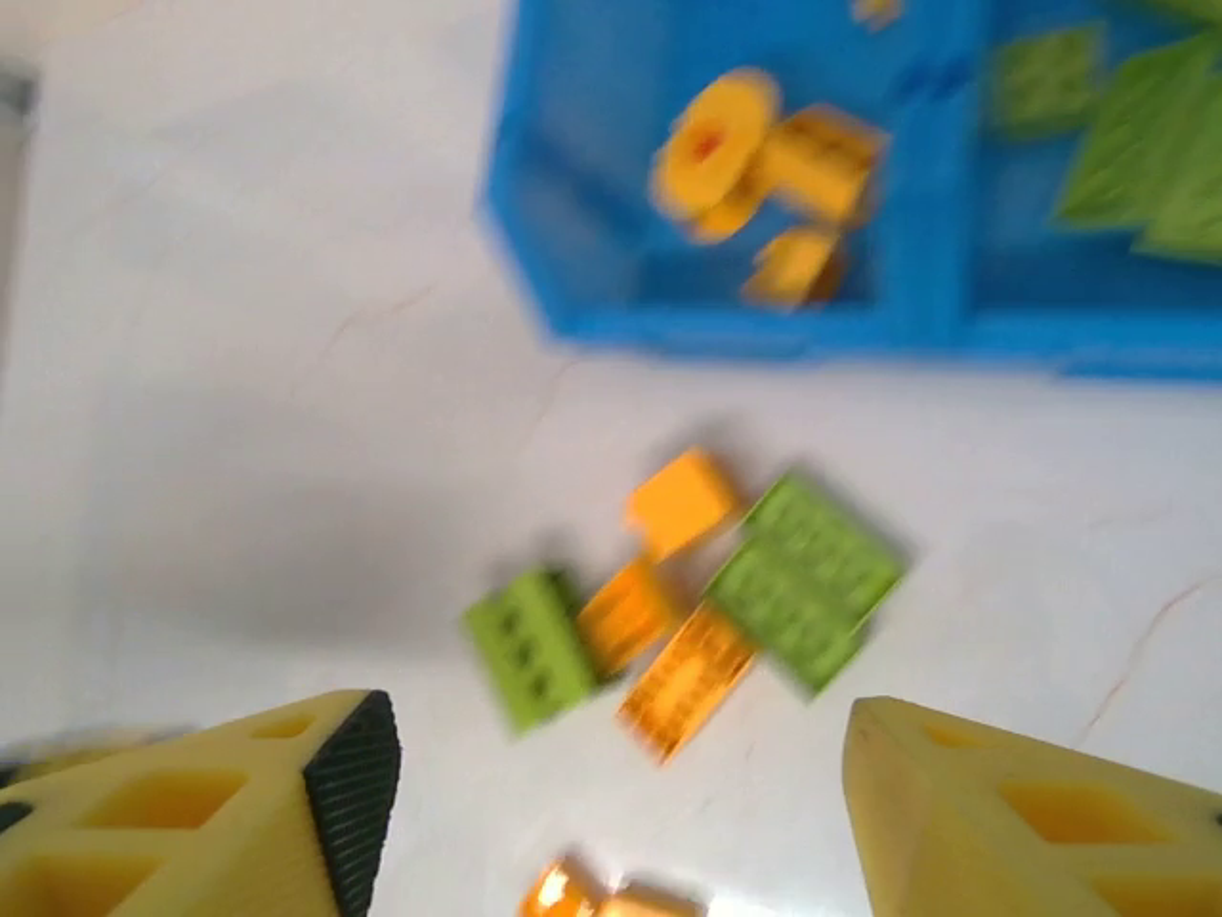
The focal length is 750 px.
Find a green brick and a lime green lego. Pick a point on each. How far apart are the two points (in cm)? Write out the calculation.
Green brick: at (524, 631), depth ≈ 34.2 cm
Lime green lego: at (1121, 172), depth ≈ 26.9 cm
Gap in the image plane ≈ 28.9 cm
Depth gap = 34.2 − 26.9 = 7.3 cm
Distance = √(gap in the image plane² + depth gap²) = √(28.9² + 7.3²) = 29.8 cm
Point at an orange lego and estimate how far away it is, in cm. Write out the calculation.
Location: (701, 663)
Edge pixels: (640, 737), (732, 627)
Size in the image = √((732 − 640)² + (737 − 627)²) = 143 px
True size ≈ 6.4 cm
Depth = focal length × true size ÷ size in the image = 750 × 6.4 ÷ 143 = 33.6 cm
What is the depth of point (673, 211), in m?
0.364
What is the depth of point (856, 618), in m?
0.299
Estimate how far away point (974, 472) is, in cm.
29.4
